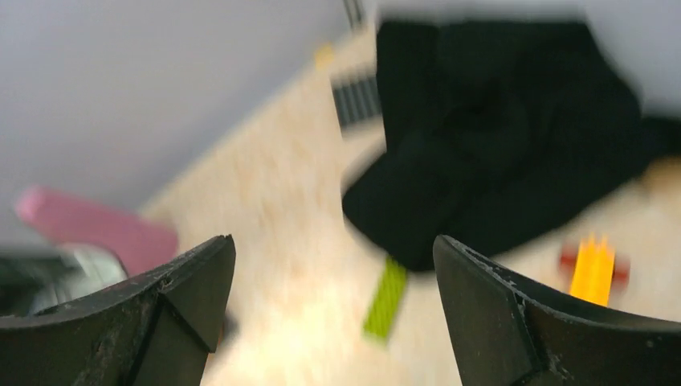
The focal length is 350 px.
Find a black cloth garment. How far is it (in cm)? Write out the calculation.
Pixel: (519, 133)
Opposite edges: (510, 248), (512, 22)
Span in the image = √((512 − 510)² + (248 − 22)²) = 226 px
True span ≈ 29.3 cm
Distance = focal length × true span ÷ span in the image = 350 × 29.3 ÷ 226 = 45.4 cm
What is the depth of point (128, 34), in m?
0.534
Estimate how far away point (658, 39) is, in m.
0.374
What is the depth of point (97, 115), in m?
0.571
